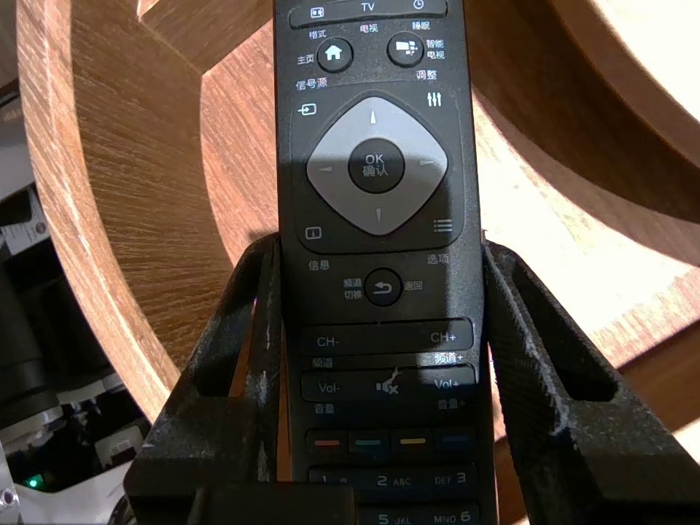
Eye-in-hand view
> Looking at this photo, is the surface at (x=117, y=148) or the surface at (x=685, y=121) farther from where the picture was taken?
The surface at (x=117, y=148)
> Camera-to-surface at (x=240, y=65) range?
Roughly 9.9 in
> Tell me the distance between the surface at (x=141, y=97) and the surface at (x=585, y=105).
Roughly 8.0 in
